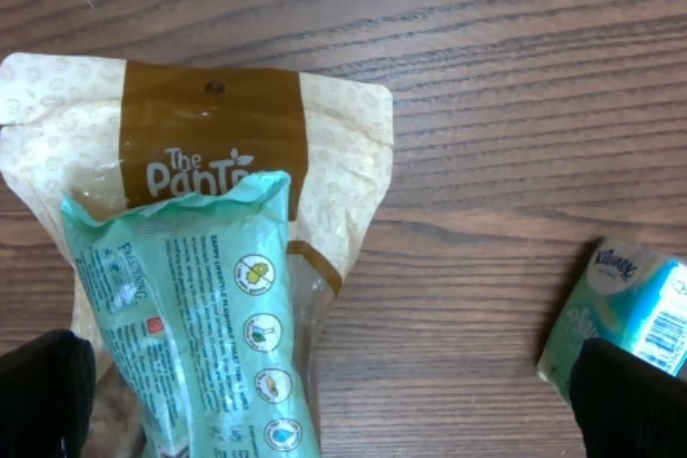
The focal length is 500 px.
For someone facing the lens head-on, which arm, left or right, could reach the barcode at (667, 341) without crossing their body?
left
If the green packet at (180, 261) were slid sideways to the nearer side edge of the photo, which edge would it reach, left or right?
left
Which side of the frame, right or left, holds the barcode?
right
In the picture, is moving to the green packet at (180, 261) from the centre a move towards or away from the right edge?
away from
